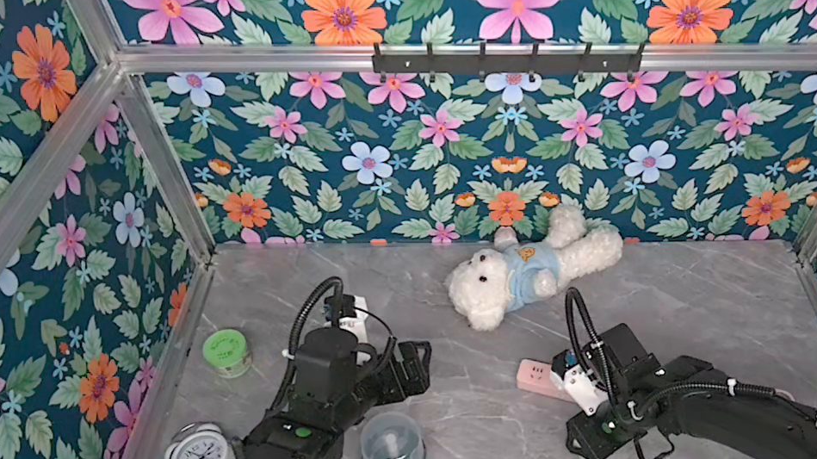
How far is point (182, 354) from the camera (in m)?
1.093
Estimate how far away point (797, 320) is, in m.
1.125
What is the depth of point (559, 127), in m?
1.072
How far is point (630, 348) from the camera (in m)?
0.752
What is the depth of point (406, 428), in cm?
88.9
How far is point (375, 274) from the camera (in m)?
1.188
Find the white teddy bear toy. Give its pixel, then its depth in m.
(485, 284), 1.062 m
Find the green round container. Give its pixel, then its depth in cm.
(225, 350), 102.0 cm
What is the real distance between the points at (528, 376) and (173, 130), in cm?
72.0
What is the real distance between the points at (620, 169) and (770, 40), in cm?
30.3
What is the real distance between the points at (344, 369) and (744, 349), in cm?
72.8
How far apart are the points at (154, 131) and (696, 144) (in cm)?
91.2
